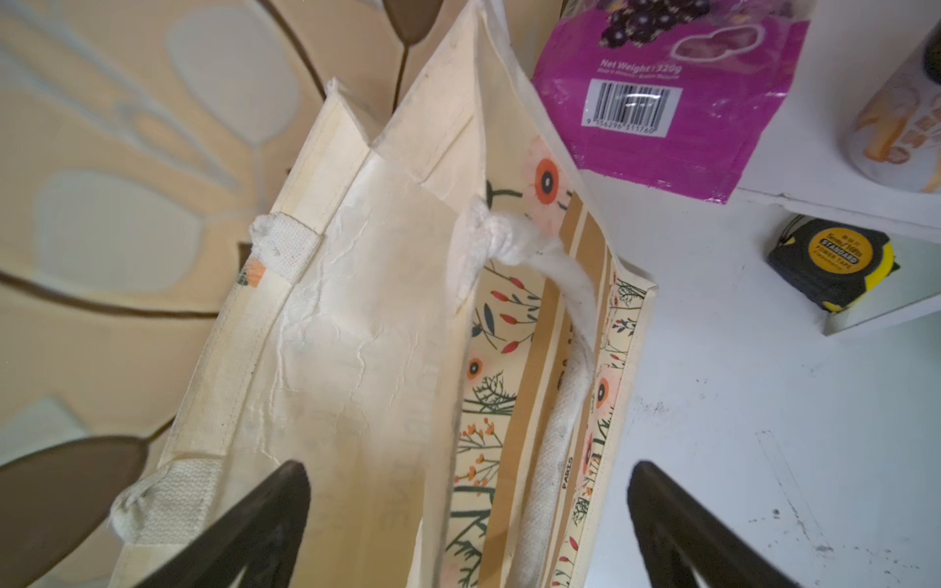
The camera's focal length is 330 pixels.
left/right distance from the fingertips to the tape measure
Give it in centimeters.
32.9 centimeters to the right
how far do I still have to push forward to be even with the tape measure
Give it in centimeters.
20.8 centimeters
